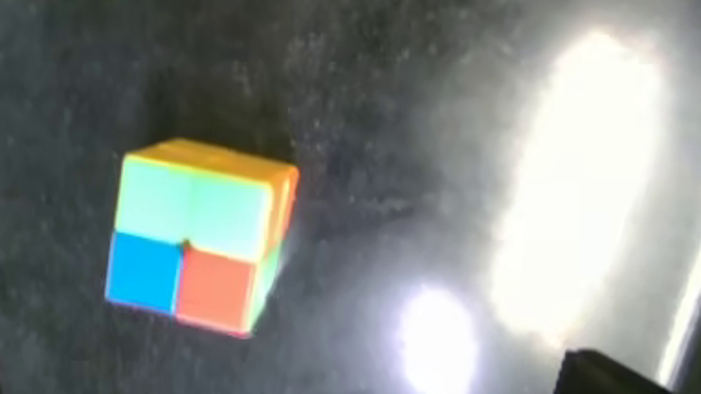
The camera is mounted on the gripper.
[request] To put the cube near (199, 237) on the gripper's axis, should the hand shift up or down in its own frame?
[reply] down
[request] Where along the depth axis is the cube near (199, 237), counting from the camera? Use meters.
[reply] 0.202
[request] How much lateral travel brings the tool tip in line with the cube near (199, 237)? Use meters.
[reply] left by 0.030
